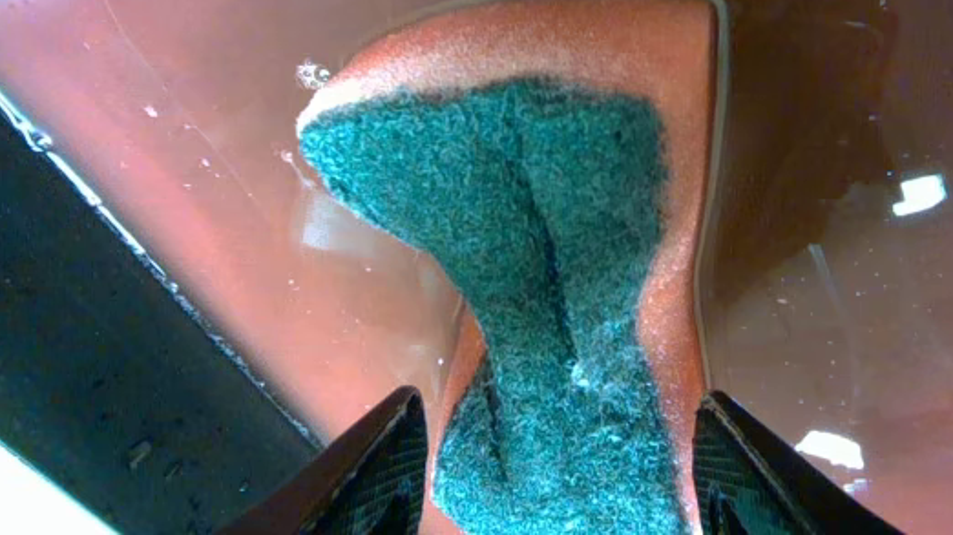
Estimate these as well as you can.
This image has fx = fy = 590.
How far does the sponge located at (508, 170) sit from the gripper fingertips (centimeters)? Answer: 5
